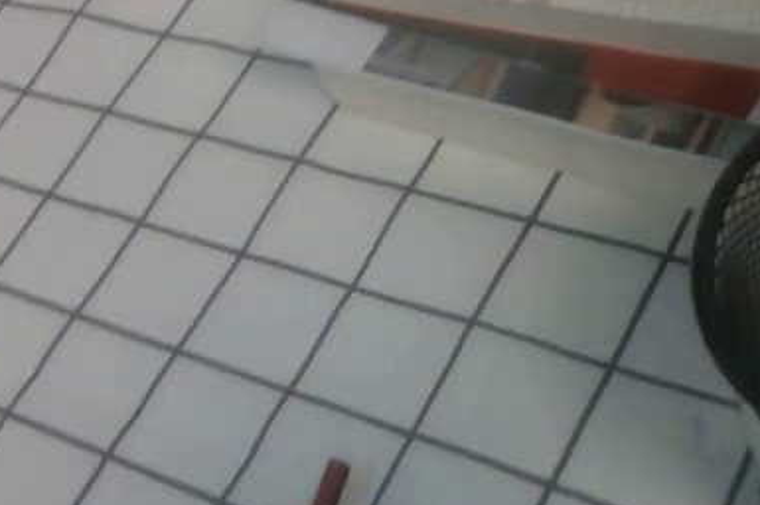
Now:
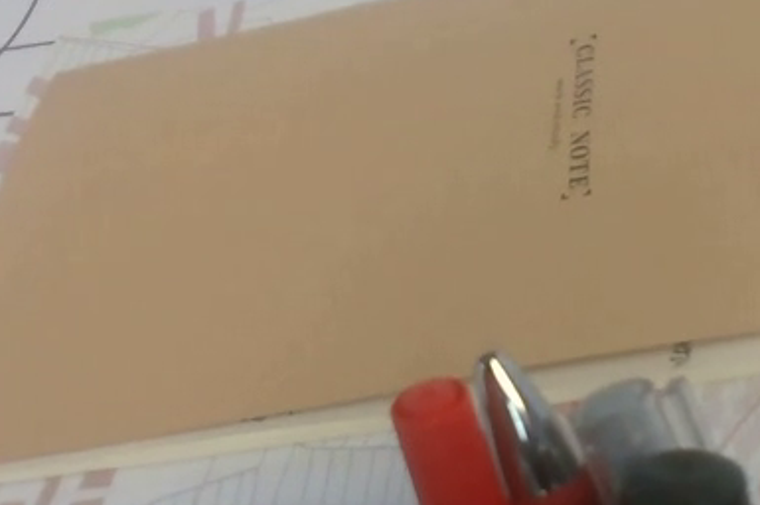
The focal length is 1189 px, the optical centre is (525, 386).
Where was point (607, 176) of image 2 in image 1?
out of view
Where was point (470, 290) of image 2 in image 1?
out of view
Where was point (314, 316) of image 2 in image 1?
out of view
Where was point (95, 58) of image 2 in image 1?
out of view
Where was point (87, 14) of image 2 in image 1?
out of view
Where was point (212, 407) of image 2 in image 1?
out of view
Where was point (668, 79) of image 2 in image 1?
out of view
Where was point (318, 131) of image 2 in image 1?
out of view
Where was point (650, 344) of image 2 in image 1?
out of view
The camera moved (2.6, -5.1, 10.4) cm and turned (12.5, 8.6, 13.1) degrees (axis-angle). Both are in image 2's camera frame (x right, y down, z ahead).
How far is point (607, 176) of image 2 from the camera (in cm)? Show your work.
In image 1: out of view, so can't triangulate
Depth ≈ 25.3 cm
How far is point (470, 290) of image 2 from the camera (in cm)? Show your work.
In image 1: out of view, so can't triangulate
Depth ≈ 24.2 cm
